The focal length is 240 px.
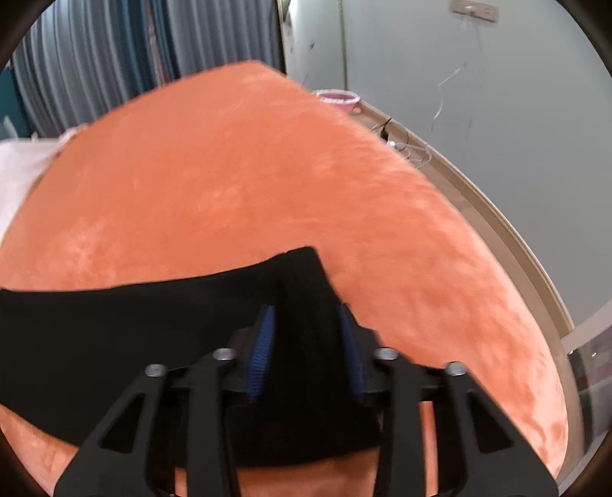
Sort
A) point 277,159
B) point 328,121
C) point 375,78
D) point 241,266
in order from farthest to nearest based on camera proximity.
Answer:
point 375,78
point 328,121
point 277,159
point 241,266

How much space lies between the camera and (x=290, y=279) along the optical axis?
16.4 centimetres

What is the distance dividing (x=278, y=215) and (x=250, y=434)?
18.5cm

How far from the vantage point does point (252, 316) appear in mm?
153

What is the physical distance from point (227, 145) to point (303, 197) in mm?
173

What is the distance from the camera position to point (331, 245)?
7.97 inches

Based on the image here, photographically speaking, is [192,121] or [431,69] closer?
[192,121]

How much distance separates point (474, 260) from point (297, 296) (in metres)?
0.160

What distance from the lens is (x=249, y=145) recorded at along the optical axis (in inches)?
12.28

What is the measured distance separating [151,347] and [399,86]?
1.432 m

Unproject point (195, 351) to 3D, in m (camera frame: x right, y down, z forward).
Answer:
(-0.076, 0.069, 0.141)

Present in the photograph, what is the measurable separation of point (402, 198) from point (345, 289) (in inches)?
4.78

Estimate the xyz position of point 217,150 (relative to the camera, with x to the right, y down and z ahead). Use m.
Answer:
(-0.129, -0.148, 0.308)

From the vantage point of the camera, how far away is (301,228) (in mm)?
215

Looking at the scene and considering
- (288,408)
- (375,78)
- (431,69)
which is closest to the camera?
(288,408)

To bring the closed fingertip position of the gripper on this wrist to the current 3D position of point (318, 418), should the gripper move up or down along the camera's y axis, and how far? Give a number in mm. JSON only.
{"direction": "down", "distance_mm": 58}

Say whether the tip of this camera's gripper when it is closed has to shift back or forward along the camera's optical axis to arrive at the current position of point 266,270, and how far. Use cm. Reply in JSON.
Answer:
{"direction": "forward", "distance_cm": 4.3}

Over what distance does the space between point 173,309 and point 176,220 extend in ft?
0.359

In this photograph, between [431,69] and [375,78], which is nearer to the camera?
[431,69]

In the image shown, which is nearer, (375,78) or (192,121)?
(192,121)

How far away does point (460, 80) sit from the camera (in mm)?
630

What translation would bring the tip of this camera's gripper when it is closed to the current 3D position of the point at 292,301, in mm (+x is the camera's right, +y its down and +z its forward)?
(-10, -4, 26)

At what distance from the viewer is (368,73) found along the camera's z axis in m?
1.153

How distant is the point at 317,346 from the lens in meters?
0.135

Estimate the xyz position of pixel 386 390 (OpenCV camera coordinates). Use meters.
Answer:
(0.026, 0.045, 0.064)

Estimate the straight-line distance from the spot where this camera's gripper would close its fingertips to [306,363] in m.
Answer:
0.030

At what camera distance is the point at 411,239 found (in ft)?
0.647
